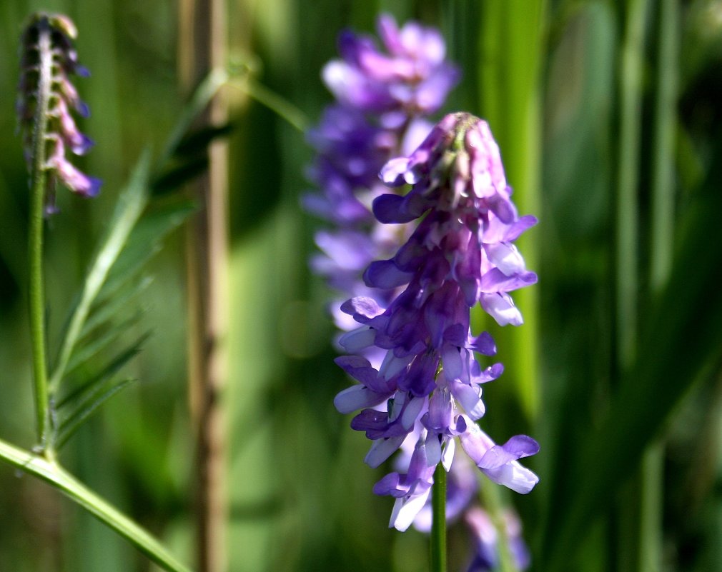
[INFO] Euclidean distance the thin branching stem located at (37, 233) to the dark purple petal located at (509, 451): 8 cm
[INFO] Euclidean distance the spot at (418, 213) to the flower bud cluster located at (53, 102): 6 cm
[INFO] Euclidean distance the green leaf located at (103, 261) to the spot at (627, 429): 10 cm
